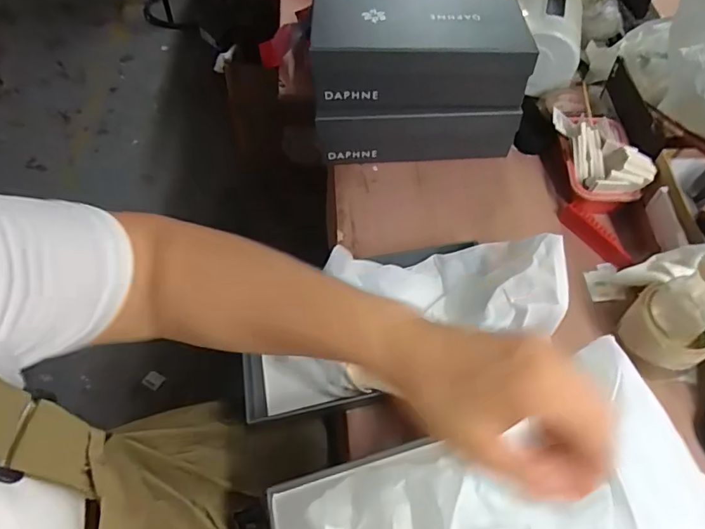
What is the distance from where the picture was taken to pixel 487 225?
2.240 ft

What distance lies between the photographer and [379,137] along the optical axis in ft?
2.331

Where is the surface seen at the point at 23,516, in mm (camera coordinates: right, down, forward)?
(-142, 108, 248)

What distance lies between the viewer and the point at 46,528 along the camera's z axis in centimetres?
25.6

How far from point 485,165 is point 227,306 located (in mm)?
528

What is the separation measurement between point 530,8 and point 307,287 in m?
0.698

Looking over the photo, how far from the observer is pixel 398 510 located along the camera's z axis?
40.9cm

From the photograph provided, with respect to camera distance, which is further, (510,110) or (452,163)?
(452,163)

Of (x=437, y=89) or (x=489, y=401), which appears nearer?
(x=489, y=401)

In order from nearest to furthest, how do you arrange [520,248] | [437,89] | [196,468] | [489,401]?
[489,401] < [196,468] < [520,248] < [437,89]

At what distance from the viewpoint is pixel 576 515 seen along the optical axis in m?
0.362

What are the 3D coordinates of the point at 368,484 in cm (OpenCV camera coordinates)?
(1.6, 18.0, 43.8)

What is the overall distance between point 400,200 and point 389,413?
30.2 cm

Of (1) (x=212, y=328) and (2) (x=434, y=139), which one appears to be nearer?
(1) (x=212, y=328)

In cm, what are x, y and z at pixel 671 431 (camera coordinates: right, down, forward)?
(26.2, 13.4, 40.0)

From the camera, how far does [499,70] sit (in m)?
0.623

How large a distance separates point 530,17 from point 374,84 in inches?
12.59

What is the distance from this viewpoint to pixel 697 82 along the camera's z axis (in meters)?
0.568

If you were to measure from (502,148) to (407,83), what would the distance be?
19.6 cm

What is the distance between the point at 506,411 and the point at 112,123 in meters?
1.913

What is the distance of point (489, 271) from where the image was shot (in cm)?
58.8

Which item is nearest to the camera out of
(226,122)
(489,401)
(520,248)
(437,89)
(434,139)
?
(489,401)

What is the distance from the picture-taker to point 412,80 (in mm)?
641
